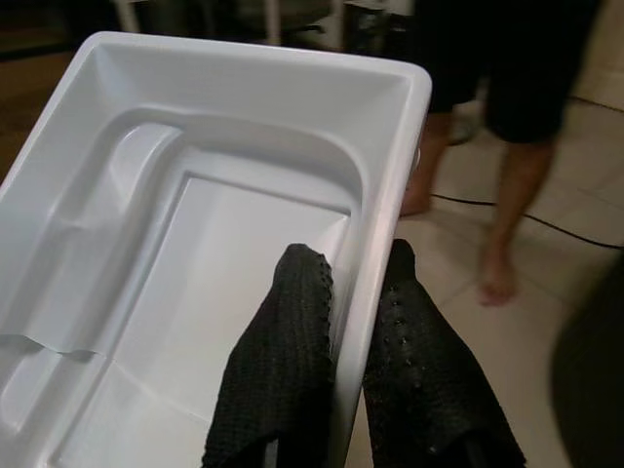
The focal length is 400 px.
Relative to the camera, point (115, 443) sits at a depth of 4.8 in.
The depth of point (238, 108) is 5.0 in.
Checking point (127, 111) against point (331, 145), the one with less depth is point (331, 145).
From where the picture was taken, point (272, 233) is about 4.9 in away.
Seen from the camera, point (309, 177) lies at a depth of 5.0 in.
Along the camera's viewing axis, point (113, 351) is 5.2 in out.
